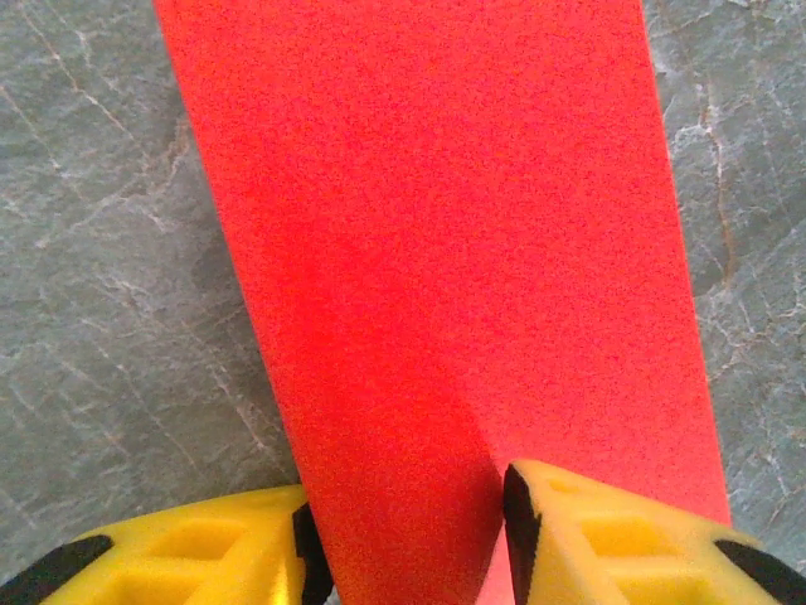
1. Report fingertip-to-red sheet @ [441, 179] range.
5.7 cm
